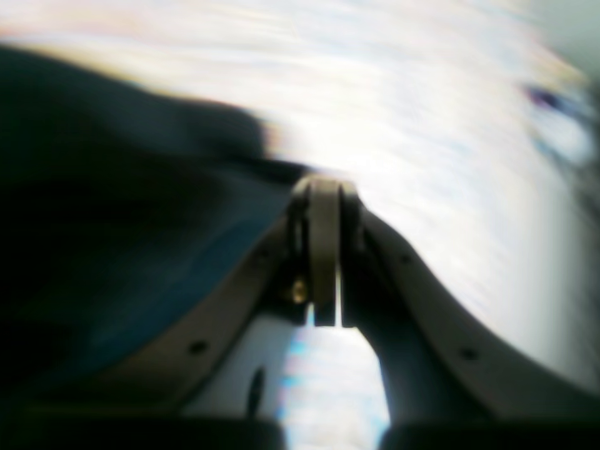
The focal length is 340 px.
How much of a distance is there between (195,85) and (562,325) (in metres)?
0.729

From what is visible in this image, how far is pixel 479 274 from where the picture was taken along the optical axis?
382 millimetres

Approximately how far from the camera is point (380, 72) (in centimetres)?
28.0

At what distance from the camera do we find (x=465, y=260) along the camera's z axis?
0.361m

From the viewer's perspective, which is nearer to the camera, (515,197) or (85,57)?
(85,57)

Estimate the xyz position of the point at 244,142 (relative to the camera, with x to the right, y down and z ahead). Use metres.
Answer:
(-0.030, -0.046, 0.195)

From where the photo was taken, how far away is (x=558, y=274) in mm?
590

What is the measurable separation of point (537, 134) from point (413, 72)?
374mm

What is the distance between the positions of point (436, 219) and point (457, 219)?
0.042m

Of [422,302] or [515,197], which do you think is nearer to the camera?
[422,302]

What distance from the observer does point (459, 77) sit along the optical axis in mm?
365

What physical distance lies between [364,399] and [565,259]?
1.978ft

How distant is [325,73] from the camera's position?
0.241 metres

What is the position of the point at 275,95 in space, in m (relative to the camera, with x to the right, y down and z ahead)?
(-0.014, -0.081, 0.215)

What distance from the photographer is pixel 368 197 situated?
0.875 feet

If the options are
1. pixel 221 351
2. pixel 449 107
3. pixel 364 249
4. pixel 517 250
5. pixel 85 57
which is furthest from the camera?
pixel 517 250

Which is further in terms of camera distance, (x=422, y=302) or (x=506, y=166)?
(x=506, y=166)

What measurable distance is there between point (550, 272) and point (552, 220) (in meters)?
0.094

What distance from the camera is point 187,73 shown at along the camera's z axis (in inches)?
7.12

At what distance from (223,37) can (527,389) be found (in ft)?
0.684

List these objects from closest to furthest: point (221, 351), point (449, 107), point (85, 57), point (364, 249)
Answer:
point (221, 351), point (364, 249), point (85, 57), point (449, 107)

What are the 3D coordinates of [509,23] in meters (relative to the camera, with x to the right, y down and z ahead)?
(0.314, -0.302, 0.483)

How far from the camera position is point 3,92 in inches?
5.41
